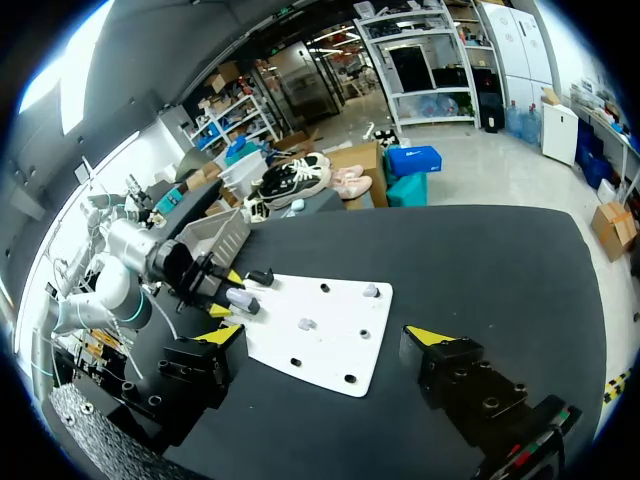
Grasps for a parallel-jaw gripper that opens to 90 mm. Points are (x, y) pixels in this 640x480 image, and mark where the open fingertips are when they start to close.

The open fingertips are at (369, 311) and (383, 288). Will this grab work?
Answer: Yes

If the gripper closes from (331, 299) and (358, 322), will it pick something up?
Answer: No

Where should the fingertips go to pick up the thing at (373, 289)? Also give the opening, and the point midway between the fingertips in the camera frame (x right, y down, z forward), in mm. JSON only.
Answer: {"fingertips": [[358, 290], [390, 305]], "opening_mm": 52, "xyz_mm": [66, 63, 272]}

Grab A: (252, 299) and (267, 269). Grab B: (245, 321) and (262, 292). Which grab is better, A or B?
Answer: B

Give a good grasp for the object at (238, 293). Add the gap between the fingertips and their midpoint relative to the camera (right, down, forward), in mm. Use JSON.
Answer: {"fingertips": [[240, 315], [253, 291]], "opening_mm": 49, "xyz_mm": [-135, 91, 342]}

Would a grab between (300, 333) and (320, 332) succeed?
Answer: Yes

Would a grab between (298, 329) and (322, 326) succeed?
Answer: Yes

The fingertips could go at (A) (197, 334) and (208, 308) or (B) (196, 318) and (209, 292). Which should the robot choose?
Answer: B

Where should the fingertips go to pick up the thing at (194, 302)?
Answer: [[206, 320], [218, 295]]

